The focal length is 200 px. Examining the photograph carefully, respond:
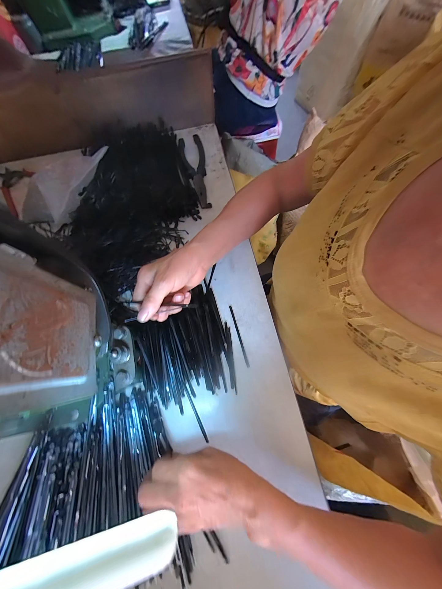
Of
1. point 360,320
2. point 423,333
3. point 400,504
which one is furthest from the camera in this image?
point 400,504

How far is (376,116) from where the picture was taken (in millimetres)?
183

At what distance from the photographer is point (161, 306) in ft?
0.848

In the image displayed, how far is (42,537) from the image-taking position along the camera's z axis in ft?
0.755

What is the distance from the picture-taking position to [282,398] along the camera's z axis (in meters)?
0.291

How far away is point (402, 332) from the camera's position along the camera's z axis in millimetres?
160

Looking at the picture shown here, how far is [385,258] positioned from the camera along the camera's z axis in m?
0.164

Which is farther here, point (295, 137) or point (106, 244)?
point (295, 137)

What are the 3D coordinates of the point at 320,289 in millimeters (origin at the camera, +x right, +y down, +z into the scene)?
(109, -6, 221)

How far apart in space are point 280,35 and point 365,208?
739 millimetres

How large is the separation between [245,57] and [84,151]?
1.890 feet

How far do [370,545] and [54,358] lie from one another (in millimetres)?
308

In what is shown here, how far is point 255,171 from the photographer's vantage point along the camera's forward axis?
69.1 centimetres

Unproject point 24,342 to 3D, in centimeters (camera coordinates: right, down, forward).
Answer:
(-10.9, 2.7, 11.1)

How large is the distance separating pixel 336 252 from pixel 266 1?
0.768 meters

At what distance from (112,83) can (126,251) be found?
324 mm

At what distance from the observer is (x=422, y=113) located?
0.153 m

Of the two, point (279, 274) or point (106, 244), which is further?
point (106, 244)

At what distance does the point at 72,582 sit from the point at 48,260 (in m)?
0.205

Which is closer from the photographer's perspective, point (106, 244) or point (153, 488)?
point (153, 488)

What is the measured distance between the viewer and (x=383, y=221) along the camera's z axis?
165 millimetres

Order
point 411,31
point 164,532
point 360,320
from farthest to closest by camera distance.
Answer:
point 411,31 → point 360,320 → point 164,532

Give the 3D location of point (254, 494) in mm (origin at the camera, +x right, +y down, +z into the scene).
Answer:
(32, 193, 194)
